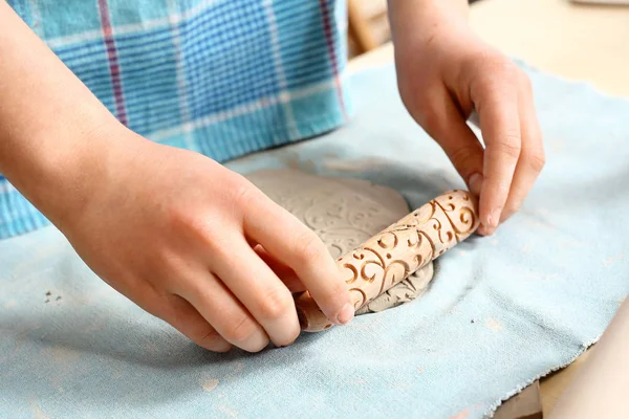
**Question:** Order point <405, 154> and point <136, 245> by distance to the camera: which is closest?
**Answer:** Point <136, 245>.

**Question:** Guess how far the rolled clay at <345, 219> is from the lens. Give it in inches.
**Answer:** 24.3 inches.

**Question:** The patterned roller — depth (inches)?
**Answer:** 21.6 inches.

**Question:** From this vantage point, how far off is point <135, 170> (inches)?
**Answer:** 19.6 inches.

